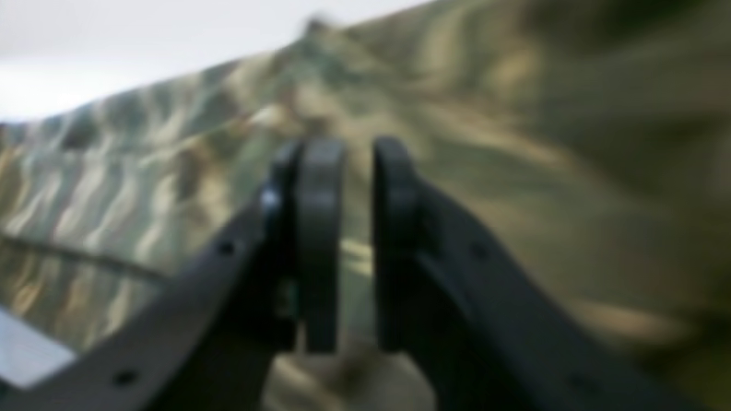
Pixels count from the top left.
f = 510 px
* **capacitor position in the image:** capacitor not visible
* **estimated depth of the camo cloth at x=587, y=147:** 160 mm
